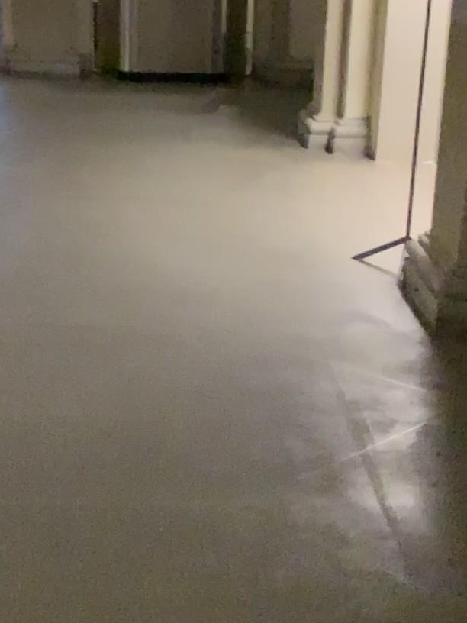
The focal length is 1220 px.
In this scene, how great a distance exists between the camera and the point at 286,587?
9.79 feet

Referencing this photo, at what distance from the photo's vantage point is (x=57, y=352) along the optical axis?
14.7ft

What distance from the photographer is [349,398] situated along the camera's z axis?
4.18 meters

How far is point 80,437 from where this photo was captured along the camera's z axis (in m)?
3.79

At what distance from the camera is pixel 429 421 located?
4015 mm
